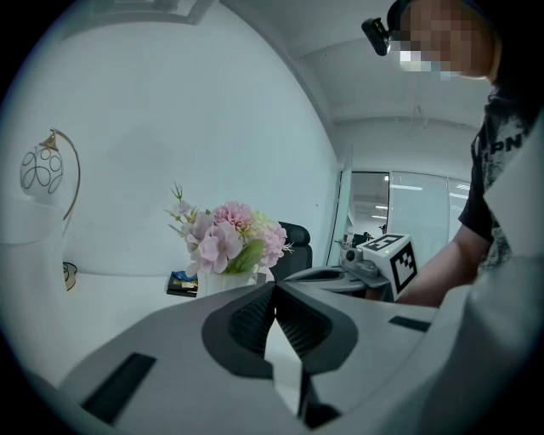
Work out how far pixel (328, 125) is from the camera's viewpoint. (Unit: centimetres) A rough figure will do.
about 197 cm
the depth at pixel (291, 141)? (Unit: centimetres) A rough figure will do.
about 93 cm
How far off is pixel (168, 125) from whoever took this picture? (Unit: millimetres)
about 334 mm
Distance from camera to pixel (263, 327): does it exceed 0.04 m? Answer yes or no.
yes
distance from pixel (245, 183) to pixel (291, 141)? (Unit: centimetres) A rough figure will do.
about 59 cm
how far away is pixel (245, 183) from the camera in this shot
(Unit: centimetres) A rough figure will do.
about 66 cm
